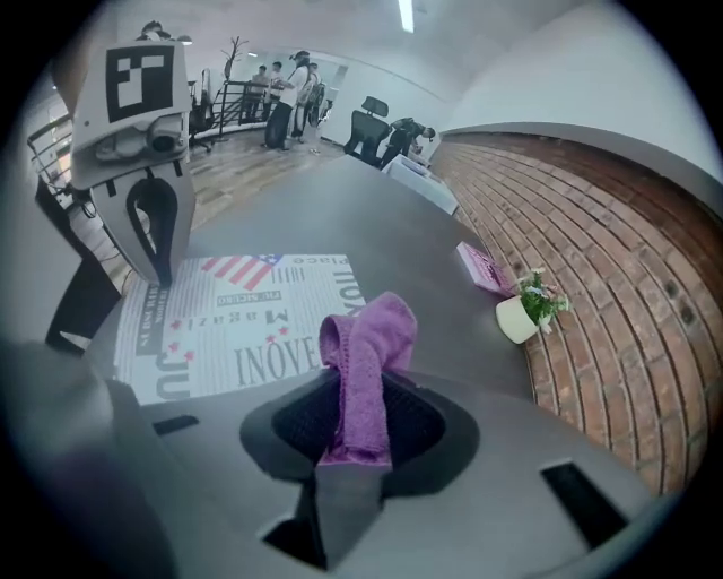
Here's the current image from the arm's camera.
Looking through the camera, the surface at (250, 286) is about 15.0 cm away.
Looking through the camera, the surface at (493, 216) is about 74.2 cm away.
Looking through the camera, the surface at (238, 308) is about 13.5 cm away.
